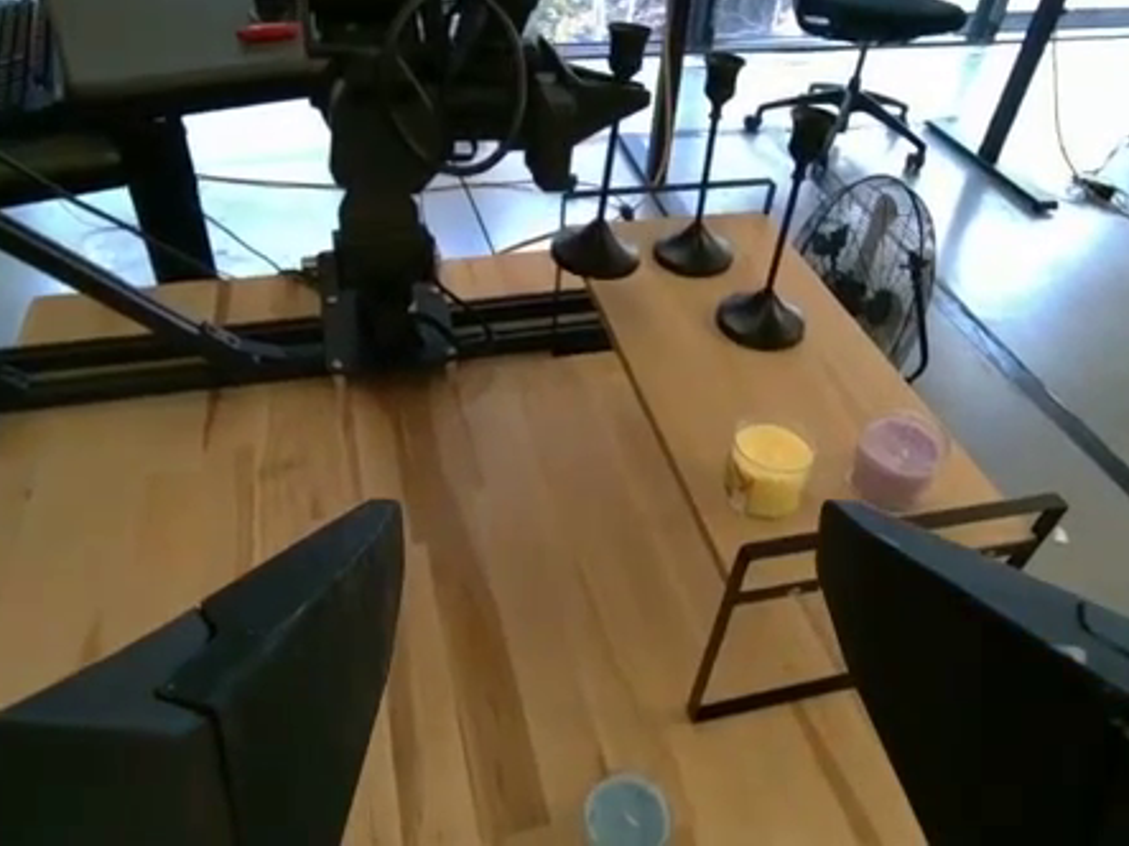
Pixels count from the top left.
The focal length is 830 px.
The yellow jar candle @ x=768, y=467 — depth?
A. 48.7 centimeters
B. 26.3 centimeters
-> A. 48.7 centimeters
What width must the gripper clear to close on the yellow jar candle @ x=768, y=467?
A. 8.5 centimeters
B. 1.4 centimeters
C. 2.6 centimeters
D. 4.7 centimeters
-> D. 4.7 centimeters
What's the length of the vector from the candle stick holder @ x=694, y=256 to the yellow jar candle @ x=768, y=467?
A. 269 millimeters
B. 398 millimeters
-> A. 269 millimeters
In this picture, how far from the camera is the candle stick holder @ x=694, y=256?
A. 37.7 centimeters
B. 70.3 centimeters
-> B. 70.3 centimeters
